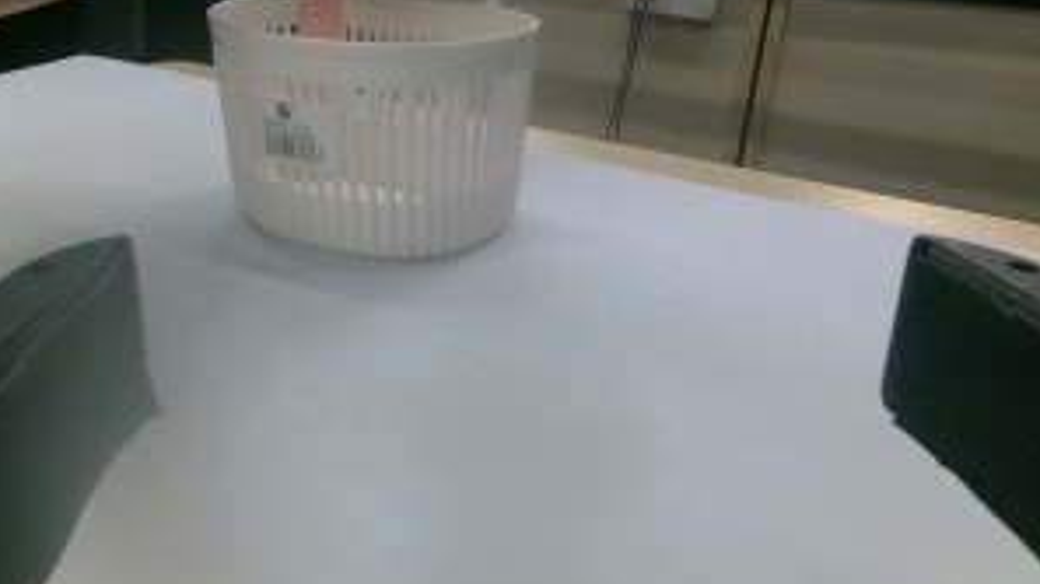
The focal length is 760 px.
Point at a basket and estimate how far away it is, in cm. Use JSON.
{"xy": [376, 120], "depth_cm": 31.6}
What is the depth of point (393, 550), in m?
0.201
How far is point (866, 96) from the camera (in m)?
1.384
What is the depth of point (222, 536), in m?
0.203
